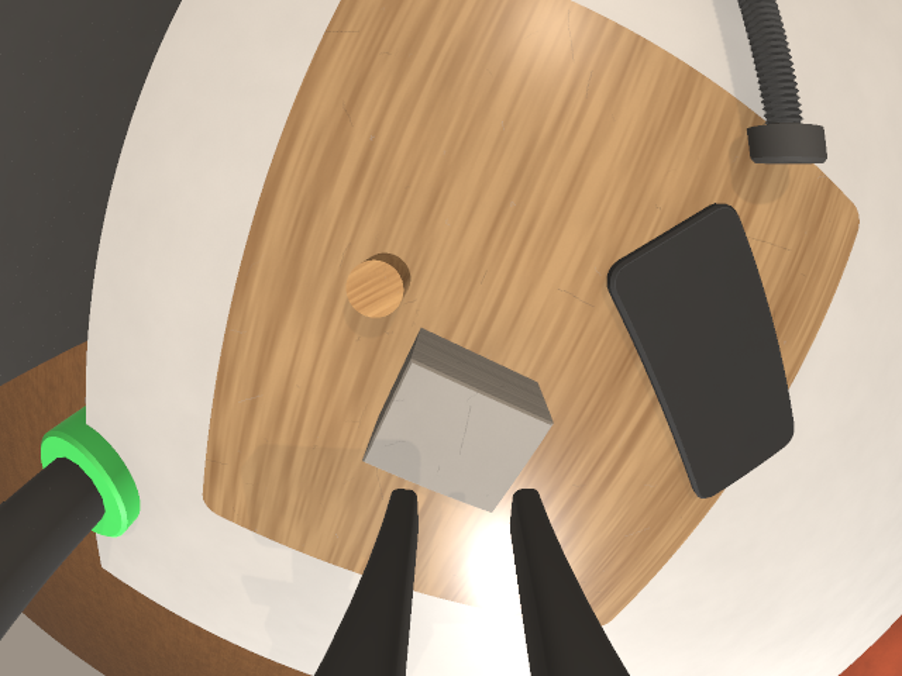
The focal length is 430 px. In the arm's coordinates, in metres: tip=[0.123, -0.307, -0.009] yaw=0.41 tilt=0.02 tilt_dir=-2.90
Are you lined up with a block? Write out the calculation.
Block: pixel (458, 423)
Spot straight below the gripper: (464, 408)
Error right in the picture ≈ -0.002 m
Error up in the picture ≈ -0.007 m
Picture right, in the arm's axes = (cos(yaw), sin(yaw)) = (cos(0.41), sin(0.41)) = (0.917, 0.399)
Picture up, in the arm's axes = (-sin(yaw), cos(yaw)) = (-0.399, 0.917)
Move = error right × picture right + error up × picture up = -0.002 × (0.917, 0.399) + (-0.007) × (-0.399, 0.917) = (0.001, -0.007) m
Target = tip + move = (0.123, -0.307) + (0.001, -0.007) = (0.124, -0.314) m
Length of the move = √(0.001² + (-0.007)²) = 0.007 m
Lined up (within 0.02 m)? 0.007 < 0.02, so yes
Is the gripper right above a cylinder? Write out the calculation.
Cylinder: pixel (378, 285)
Spot straight below the gripper: (464, 408)
Error right in the picture ≈ -0.032 m
Error up in the picture ≈ 0.041 m
Picture right, in the arm's axes = (cos(yaw), sin(yaw)) = (cos(0.41), sin(0.41)) = (0.917, 0.399)
Picture up, in the arm's axes = (-sin(yaw), cos(yaw)) = (-0.399, 0.917)
Move = error right × picture right + error up × picture up = -0.032 × (0.917, 0.399) + 0.041 × (-0.399, 0.917) = (-0.046, 0.025) m
Target = tip + move = (0.123, -0.307) + (-0.046, 0.025) = (0.077, -0.282) m
Length of the move = √((-0.046)² + 0.025²) = 0.052 m
Lined up (within 0.02 m)? 0.052 ≥ 0.02, so no
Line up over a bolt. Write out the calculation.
Bolt: pixel (778, 93)
Spot straight below the gripper: (464, 408)
Error right in the picture ≈ 0.133 m
Error up in the picture ≈ 0.131 m
Picture right, in the arm's axes = (cos(yaw), sin(yaw)) = (cos(0.41), sin(0.41)) = (0.917, 0.399)
Picture up, in the arm's axes = (-sin(yaw), cos(yaw)) = (-0.399, 0.917)
Move = error right × picture right + error up × picture up = 0.133 × (0.917, 0.399) + 0.131 × (-0.399, 0.917) = (0.070, 0.173) m
Target = tip + move = (0.123, -0.307) + (0.070, 0.173) = (0.193, -0.134) m
Length of the move = √(0.070² + 0.173²) = 0.187 m
Lined up to begin with (within 0.02 m)? 0.187 ≥ 0.02, so no
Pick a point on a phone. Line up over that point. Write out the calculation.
Phone: pixel (708, 345)
Spot straight below the gripper: (464, 408)
Error right in the picture ≈ 0.115 m
Error up in the picture ≈ 0.013 m
Picture right, in the arm's axes = (cos(yaw), sin(yaw)) = (cos(0.41), sin(0.41)) = (0.917, 0.399)
Picture up, in the arm's axes = (-sin(yaw), cos(yaw)) = (-0.399, 0.917)
Move = error right × picture right + error up × picture up = 0.115 × (0.917, 0.399) + 0.013 × (-0.399, 0.917) = (0.100, 0.058) m
Target = tip + move = (0.123, -0.307) + (0.100, 0.058) = (0.223, -0.249) m
Length of the move = √(0.100² + 0.058²) = 0.116 m
Lined up to begin with (within 0.02 m)? 0.116 ≥ 0.02, so no
